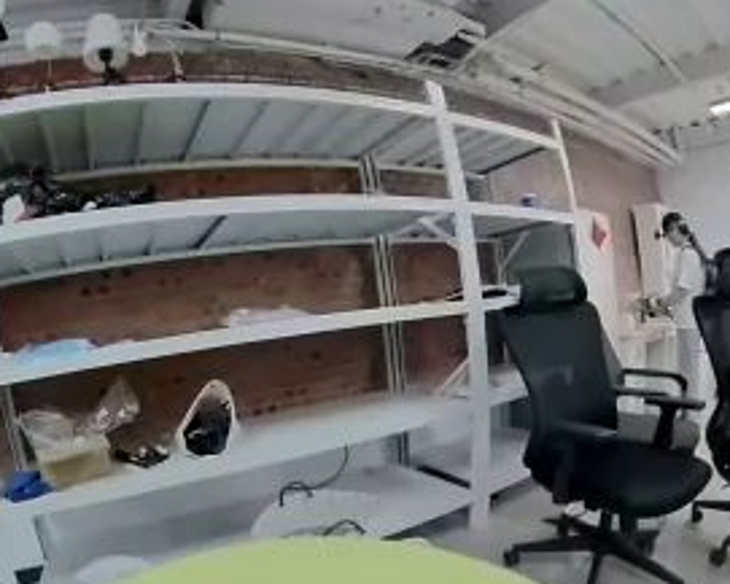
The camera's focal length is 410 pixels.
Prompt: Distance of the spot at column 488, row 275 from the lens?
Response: 2996 mm, roughly.

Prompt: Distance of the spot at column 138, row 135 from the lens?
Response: 1454 mm, roughly.

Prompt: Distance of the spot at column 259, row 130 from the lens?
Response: 1756 mm, roughly.

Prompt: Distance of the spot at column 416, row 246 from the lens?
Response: 2660 mm, roughly.

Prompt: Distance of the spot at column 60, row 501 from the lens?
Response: 853 mm, roughly.

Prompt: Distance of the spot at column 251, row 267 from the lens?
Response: 2017 mm, roughly.

